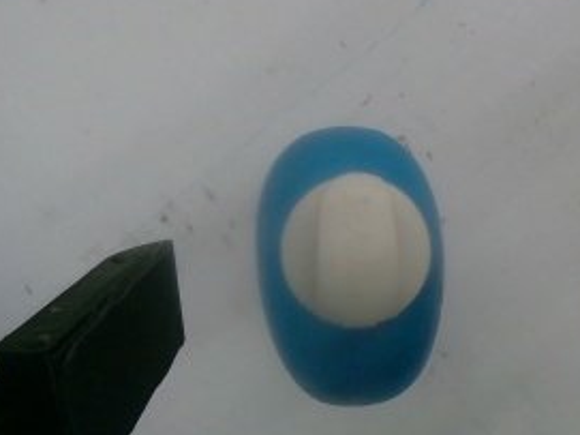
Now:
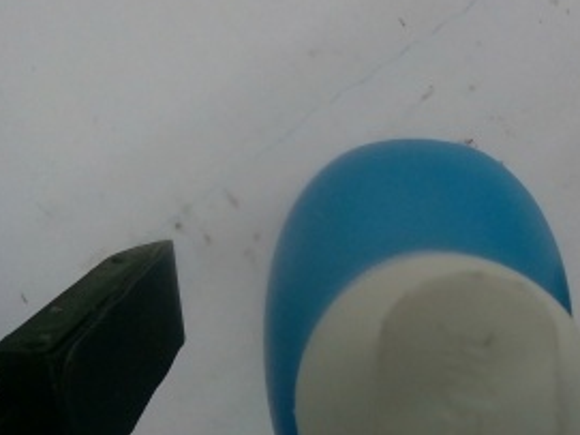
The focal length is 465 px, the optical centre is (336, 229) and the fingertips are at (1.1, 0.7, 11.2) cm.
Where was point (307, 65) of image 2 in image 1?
[266, 80]
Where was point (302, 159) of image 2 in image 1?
[267, 158]
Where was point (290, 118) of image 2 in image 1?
[254, 124]
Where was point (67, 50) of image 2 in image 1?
[58, 72]
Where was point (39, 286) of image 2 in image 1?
[43, 277]
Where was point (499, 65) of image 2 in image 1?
[422, 76]
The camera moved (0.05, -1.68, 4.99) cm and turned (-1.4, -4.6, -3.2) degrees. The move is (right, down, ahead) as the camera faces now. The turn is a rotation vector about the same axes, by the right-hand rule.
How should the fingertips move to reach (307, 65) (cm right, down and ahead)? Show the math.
In image 1: (266, 80)
Lens distortion: small
Without the rotation = (266, 80) rotated by (1.4, 4.6, 3.2) degrees = (312, 66)
Disparity in x = 312 − 307 = 5 px, too small to triangulate
Estimated depth ≈ 23.7 cm
Right of the camera = (x − centre x) × depth ÷ focal length = (307 − 336) × 23.7 ÷ 465 = -1.5 cm
Down from the camera = (y − centre y) × depth ÷ focal length = (65 − 229) × 23.7 ÷ 465 = -8.4 cm
From the fingertips = (right, down, depth) − fingertips = (-1.5, -8.4, 23.7) − (1.1, 0.7, 11.2) = (-2.6, -9.1, 12.5) cm
Between the fingers? no
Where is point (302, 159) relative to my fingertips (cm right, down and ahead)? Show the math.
In image 1: (267, 158)
Lens distortion: small
Without the rotation = (267, 158) rotated by (1.4, 4.6, 3.2) degrees = (309, 144)
Disparity in y = 144 − 159 = -15 px
Pixels from centre = 144 − 229 = -85 px
Depth = (focal length × move down − pixels from centre × move ahead) ÷ disparity = (465 × (-1.68) − (-85) × 4.99) ÷ (-15) = (-781.2 − (-424.15)) ÷ (-15) = -357.05 ÷ (-15) = 23.8 cm
Right of the camera = (x − centre x) × depth ÷ focal length = (302 − 336) × 23.8 ÷ 465 = -1.7 cm
Down from the camera = (y − centre y) × depth ÷ focal length = (159 − 229) × 23.8 ÷ 465 = -3.6 cm
From the fingertips = (right, down, depth) − fingertips = (-1.7, -3.6, 23.8) − (1.1, 0.7, 11.2) = (-2.8, -4.3, 12.6) cm
Between the fingers? no
